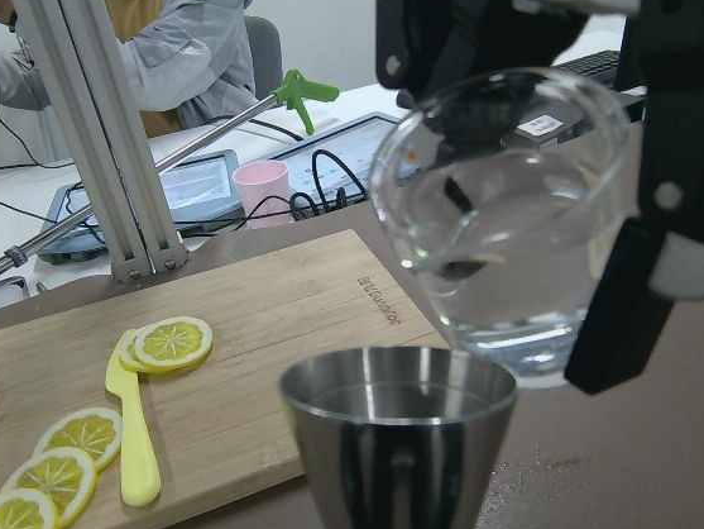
Checking the spot at (x=51, y=1) against the spot at (x=612, y=309), the one with less depth is the spot at (x=612, y=309).
The spot at (x=376, y=515) is at a depth of 10.4 centimetres.
A string stretched from the spot at (x=223, y=120) to the spot at (x=51, y=1) would measure 77.6 centimetres.
